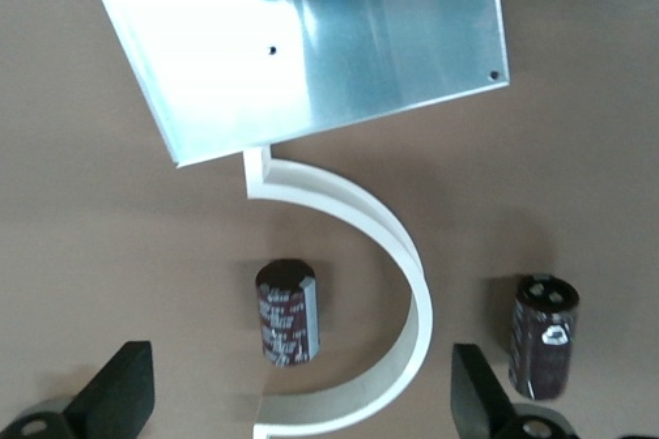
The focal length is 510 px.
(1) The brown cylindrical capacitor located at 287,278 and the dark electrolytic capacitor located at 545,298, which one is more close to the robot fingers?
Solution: the brown cylindrical capacitor
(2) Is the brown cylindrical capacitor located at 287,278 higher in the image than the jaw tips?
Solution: yes
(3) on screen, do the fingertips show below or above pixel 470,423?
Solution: above
